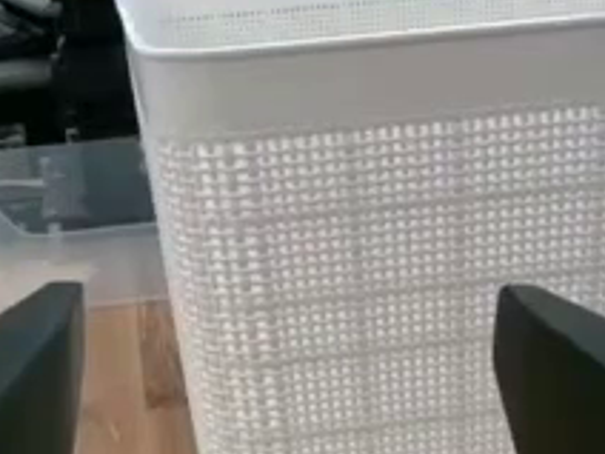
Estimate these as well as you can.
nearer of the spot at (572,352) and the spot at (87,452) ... The spot at (572,352).
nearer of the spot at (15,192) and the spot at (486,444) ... The spot at (486,444).
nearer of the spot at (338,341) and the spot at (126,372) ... The spot at (338,341).
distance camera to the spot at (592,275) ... 29.2 cm.
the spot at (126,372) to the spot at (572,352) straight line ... 47.1 cm.
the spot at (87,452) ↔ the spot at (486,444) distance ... 22.7 cm.
